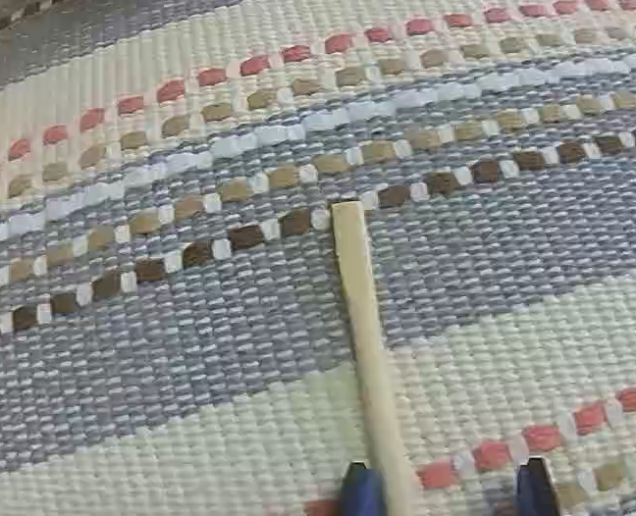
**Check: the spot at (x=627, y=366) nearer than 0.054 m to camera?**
No.

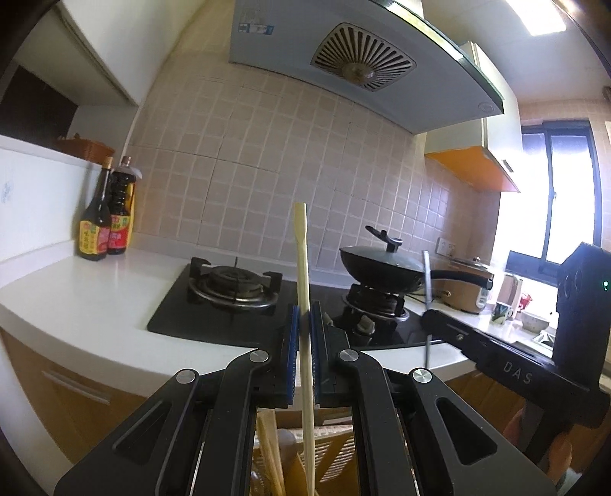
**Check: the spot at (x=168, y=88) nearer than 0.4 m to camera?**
No.

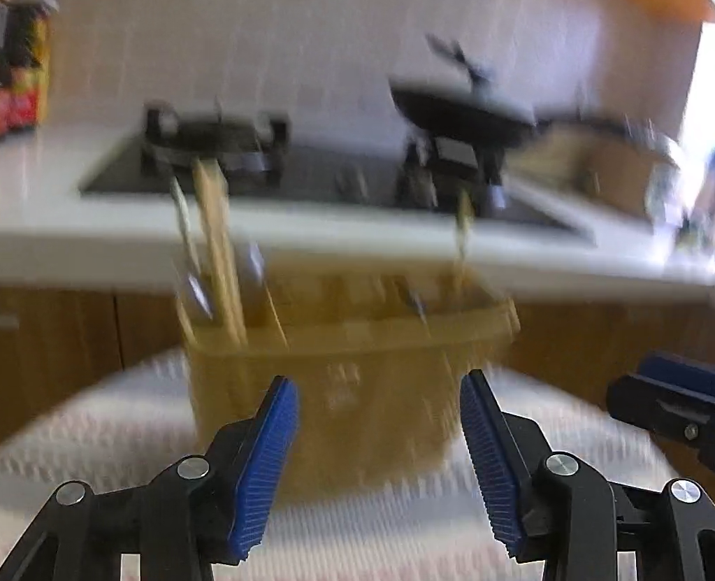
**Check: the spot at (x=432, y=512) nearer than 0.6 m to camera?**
Yes.

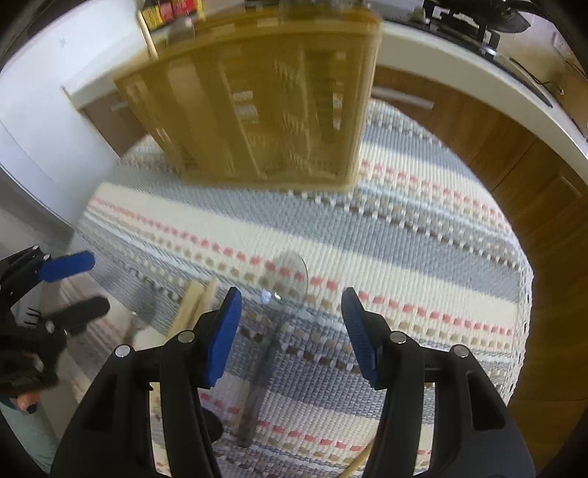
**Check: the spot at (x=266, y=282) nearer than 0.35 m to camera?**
Yes.

